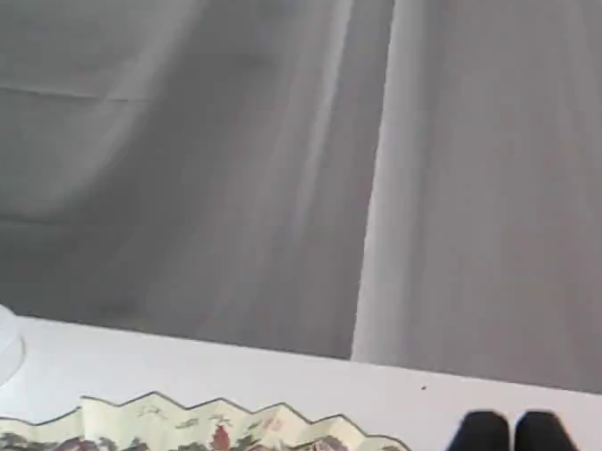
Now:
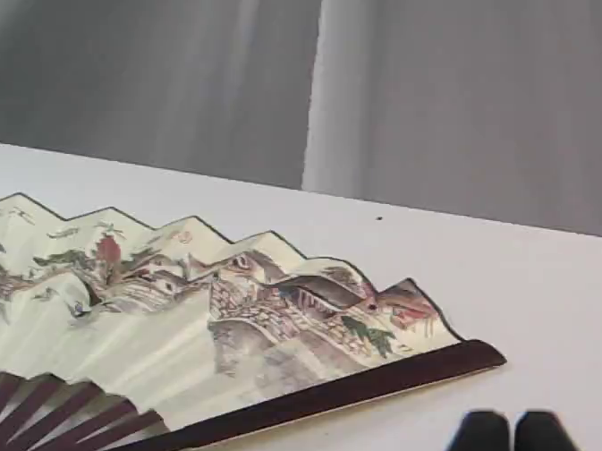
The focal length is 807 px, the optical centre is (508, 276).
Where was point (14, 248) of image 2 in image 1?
[155, 444]
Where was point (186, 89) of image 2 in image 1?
[257, 217]
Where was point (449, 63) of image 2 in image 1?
[485, 191]
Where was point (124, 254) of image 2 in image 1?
[232, 441]
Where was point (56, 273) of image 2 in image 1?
out of view
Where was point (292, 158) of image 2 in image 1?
[347, 275]
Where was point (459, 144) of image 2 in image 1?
[494, 260]
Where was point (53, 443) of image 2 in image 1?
out of view
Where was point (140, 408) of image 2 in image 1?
out of view
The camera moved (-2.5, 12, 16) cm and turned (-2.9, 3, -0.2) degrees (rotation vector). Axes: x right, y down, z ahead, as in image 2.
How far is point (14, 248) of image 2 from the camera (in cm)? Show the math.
In image 1: (155, 444)
Lens distortion: small
Corrected for the turn = (155, 444) rotated by (2.9, -3, 0.2) degrees = (106, 404)
Shift in y = 404 - 248 = 156 px
Pixels from centre = 404 - 276 = 128 px
Depth = (focal length * move down - pixels from centre * move ahead) / shift = (807 * 12 - 128 * 16) / 156 = (9684 - 2048) / 156 = 7636 / 156 = 48.9 cm
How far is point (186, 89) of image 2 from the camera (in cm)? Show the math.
In image 1: (257, 217)
Lens distortion: small
Corrected for the turn = (257, 217) rotated by (2.9, -3, 0.2) degrees = (209, 173)
Shift in y = 173 - 89 = 84 px
Pixels from centre = 173 - 276 = -103 px
Depth = (focal length * move down - pixels from centre * move ahead) / shift = (807 * 12 - (-103) * 16) / 84 = (9684 - (-1648)) / 84 = 11332 / 84 = 134.9 cm
